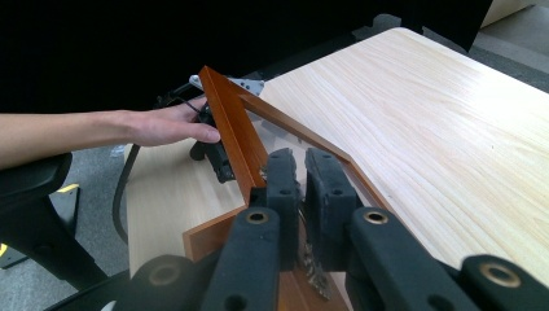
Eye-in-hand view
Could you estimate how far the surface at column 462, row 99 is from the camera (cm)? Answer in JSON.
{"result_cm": 41.4}
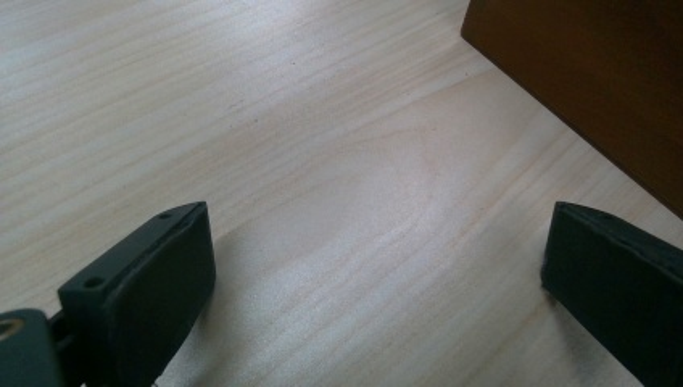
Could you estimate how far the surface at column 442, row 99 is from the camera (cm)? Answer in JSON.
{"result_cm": 14.6}
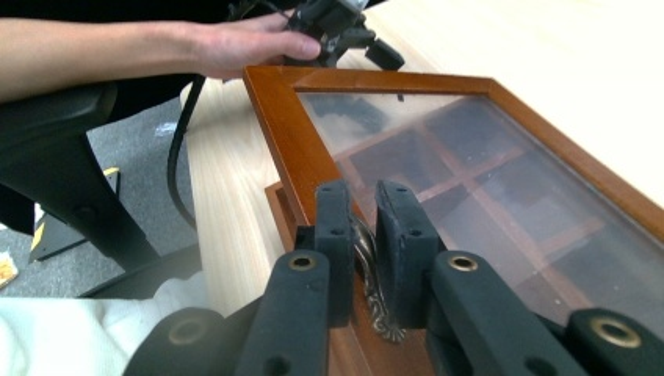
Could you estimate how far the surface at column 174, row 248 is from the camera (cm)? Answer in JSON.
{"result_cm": 117.9}
